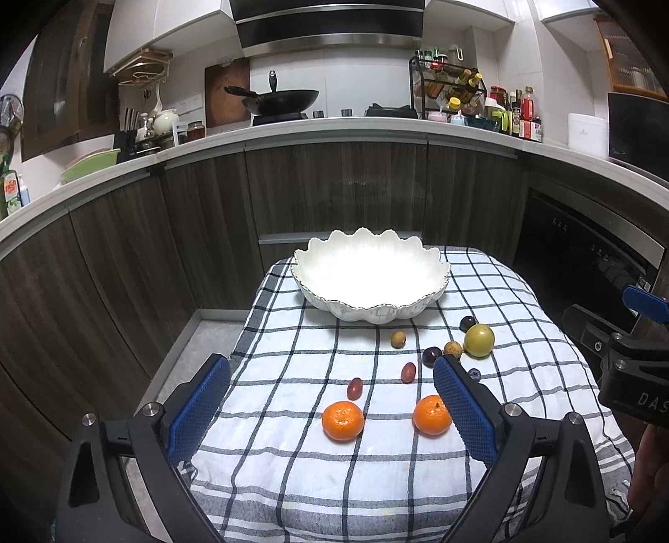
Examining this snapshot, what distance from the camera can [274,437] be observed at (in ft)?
0.81

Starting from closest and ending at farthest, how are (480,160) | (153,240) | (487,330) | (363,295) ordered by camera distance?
(487,330) < (363,295) < (480,160) < (153,240)

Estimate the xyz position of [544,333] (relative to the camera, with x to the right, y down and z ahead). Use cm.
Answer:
(36.9, 8.5, 32.6)

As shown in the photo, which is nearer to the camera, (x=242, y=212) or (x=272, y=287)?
(x=272, y=287)

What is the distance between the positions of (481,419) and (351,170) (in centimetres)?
80.0

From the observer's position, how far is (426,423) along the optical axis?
0.748ft

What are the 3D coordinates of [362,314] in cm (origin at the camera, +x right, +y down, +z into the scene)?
(4.3, 4.2, 35.8)

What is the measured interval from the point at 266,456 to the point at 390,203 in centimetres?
78.4

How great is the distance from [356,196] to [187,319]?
2.910ft

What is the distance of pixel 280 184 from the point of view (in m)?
0.79

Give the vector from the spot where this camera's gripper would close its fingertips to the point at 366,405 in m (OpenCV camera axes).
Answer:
(0.042, 0.110, 0.150)

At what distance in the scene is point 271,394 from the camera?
29.8cm

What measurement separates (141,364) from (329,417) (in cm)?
81.9

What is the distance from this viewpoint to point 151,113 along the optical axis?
2.922 ft

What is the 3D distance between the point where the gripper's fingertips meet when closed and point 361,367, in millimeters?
224

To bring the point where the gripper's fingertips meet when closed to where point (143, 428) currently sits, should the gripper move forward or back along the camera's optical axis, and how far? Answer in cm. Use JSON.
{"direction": "back", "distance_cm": 7.7}

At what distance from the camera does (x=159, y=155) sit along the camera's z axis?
70.2cm

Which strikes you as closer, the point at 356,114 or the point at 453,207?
the point at 453,207

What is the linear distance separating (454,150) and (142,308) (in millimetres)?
1186

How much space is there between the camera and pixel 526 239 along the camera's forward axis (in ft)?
2.40

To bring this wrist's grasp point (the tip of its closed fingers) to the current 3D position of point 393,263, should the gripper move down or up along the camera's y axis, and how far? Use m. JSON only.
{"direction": "up", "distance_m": 0.080}

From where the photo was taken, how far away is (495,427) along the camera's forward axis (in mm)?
58

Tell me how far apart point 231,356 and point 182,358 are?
0.82 m

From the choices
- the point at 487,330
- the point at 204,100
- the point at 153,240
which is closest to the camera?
the point at 487,330

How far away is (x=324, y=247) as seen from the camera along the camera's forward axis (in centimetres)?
54.1

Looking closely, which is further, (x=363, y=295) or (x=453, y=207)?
(x=453, y=207)

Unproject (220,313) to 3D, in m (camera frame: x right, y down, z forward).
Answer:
(-0.520, 0.133, 1.118)
